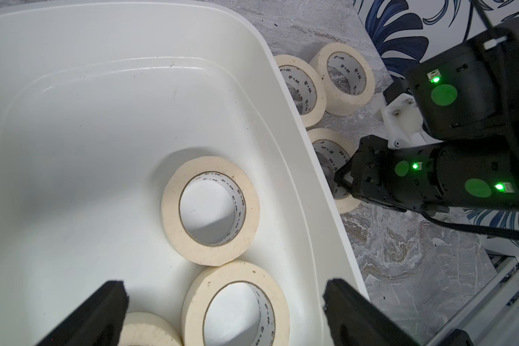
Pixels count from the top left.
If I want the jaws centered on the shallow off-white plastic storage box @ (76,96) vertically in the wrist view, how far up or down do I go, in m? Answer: up by 0.024 m
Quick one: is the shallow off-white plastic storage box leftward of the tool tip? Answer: yes
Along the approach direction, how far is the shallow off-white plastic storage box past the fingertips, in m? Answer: 0.237 m
